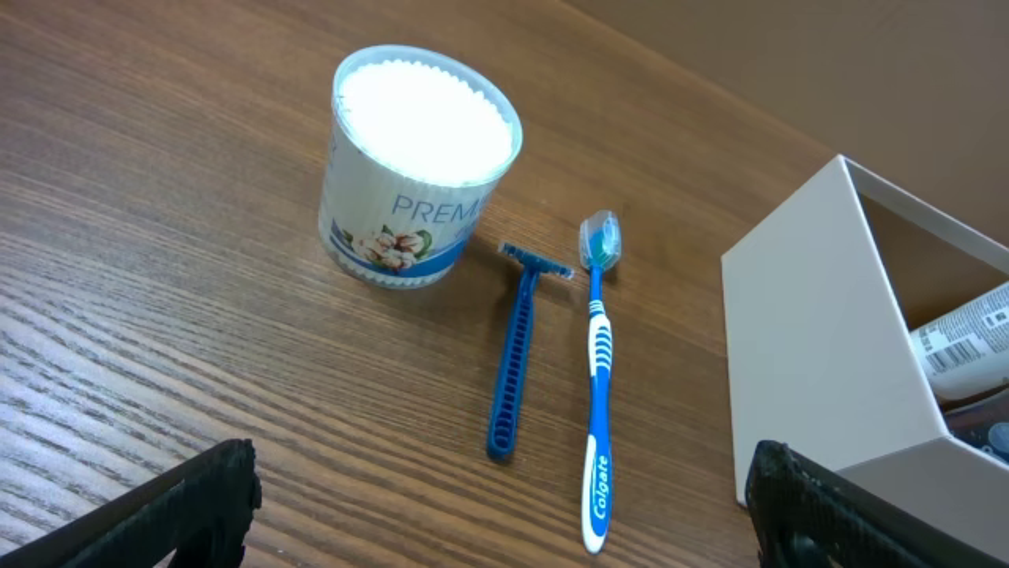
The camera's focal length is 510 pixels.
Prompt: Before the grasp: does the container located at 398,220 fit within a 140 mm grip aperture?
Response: yes

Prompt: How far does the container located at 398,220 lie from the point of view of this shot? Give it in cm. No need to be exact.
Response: around 21 cm

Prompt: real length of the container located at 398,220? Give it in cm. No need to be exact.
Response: around 11 cm

